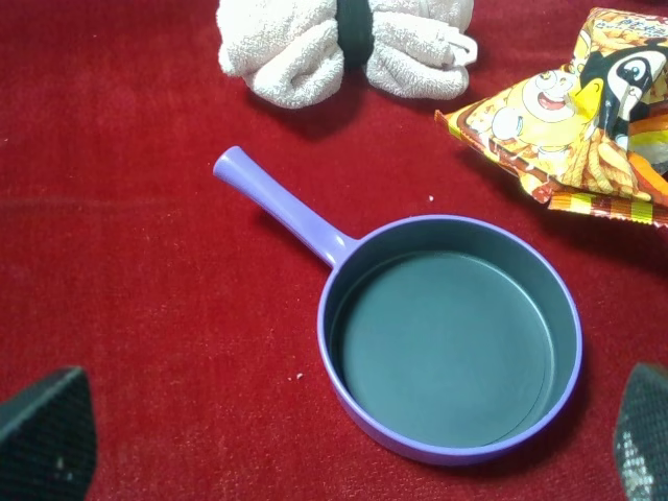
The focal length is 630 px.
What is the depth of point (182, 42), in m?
0.53
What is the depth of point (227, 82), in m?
0.51
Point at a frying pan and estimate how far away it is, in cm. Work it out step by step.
Location: (451, 334)
Opposite edges: (317, 328), (498, 227)
Apparent size = √((498 − 317)² + (328 − 227)²) = 207 px
Physical size ≈ 12.7 cm
Depth = focal length × physical size ÷ apparent size = 630 × 12.7 ÷ 207 = 38.7 cm
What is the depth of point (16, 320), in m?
0.40
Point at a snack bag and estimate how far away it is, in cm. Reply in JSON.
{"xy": [578, 129], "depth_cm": 39.3}
